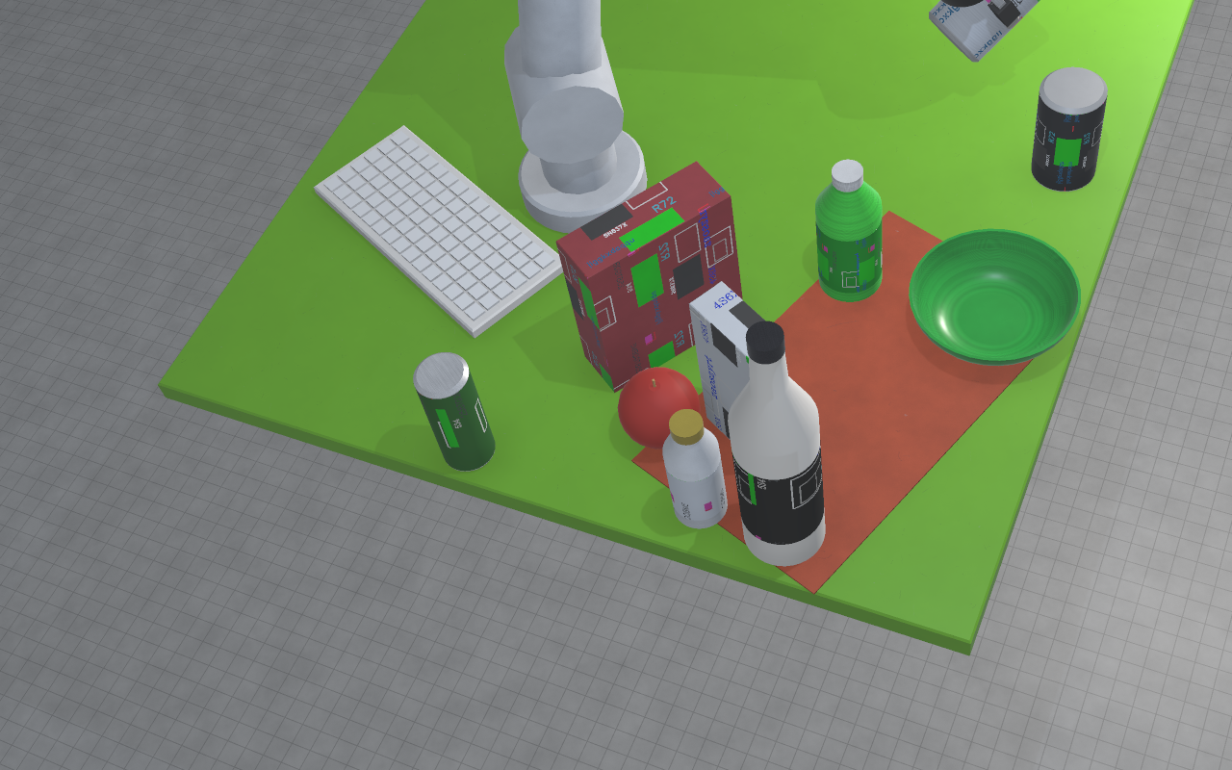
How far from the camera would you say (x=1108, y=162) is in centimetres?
169.9

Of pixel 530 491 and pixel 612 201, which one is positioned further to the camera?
pixel 612 201

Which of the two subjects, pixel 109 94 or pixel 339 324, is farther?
pixel 109 94

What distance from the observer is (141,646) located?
2.595 meters

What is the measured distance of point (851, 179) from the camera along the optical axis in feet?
4.977

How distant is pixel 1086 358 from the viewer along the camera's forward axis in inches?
105.12

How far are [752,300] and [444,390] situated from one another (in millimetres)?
362

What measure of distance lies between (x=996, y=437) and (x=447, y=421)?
52.0 centimetres

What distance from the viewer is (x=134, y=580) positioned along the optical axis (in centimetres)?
267.0

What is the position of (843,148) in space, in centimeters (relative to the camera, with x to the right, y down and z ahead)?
(25.0, -26.0, 176.1)

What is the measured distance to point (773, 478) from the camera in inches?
53.07

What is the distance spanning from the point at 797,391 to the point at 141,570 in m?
1.692

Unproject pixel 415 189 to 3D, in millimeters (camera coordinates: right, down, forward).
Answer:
(-224, -219, 1790)

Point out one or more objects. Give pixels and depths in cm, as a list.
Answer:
- keyboard (441, 230): 174.8 cm
- bowl (994, 296): 160.9 cm

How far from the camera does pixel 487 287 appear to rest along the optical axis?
169.5 cm

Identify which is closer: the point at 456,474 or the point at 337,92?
the point at 456,474

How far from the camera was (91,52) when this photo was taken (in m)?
3.475

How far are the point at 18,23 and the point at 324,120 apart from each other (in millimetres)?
847
